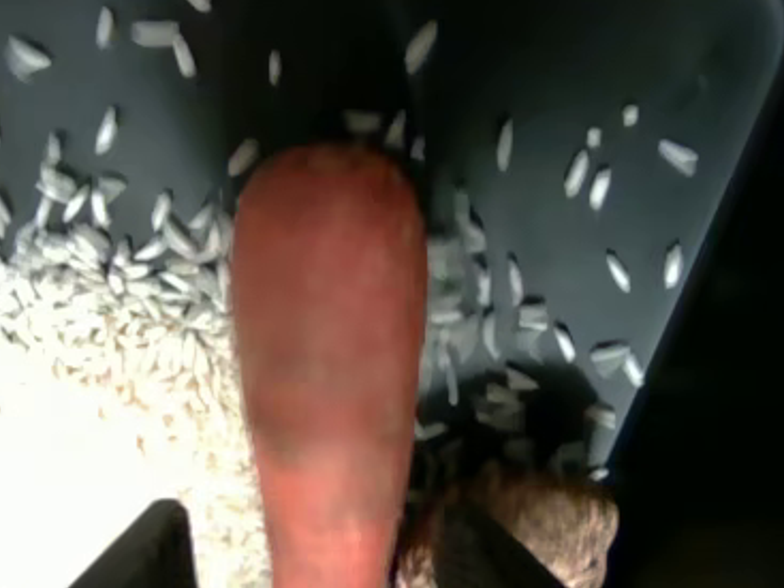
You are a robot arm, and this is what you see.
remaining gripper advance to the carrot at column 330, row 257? about 0.4 in
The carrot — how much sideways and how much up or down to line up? 0.1 in right and 1.5 in up
